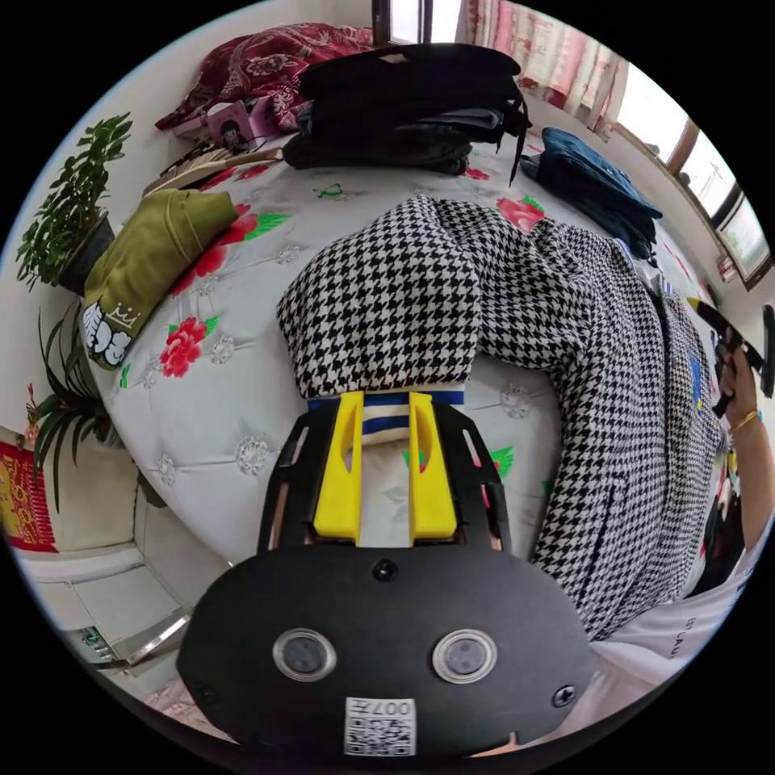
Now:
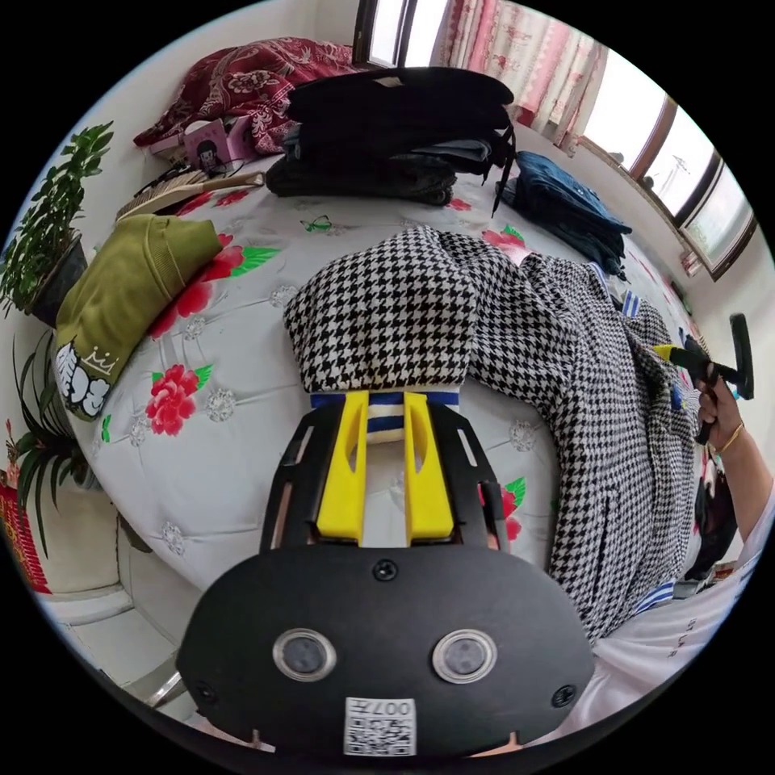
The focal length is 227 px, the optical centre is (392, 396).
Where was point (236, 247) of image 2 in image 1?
[251, 215]
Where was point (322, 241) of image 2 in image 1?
[331, 207]
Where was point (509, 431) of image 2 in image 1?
[506, 395]
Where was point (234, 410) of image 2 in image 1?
[233, 354]
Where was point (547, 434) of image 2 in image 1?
[554, 405]
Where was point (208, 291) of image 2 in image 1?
[223, 254]
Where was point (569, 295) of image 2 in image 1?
[585, 263]
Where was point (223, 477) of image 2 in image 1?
[216, 413]
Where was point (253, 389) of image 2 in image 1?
[252, 335]
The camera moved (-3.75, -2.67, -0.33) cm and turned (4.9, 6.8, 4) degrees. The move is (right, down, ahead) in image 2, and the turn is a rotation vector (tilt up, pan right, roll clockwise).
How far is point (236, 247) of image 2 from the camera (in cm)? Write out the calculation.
Same point in image 1: (251, 215)
Lens distortion: too large to triangulate
Depth by eye ~ 23.8 cm
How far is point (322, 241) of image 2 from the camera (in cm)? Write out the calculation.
Same point in image 1: (331, 207)
Lens distortion: too large to triangulate
Depth by eye ~ 25.6 cm
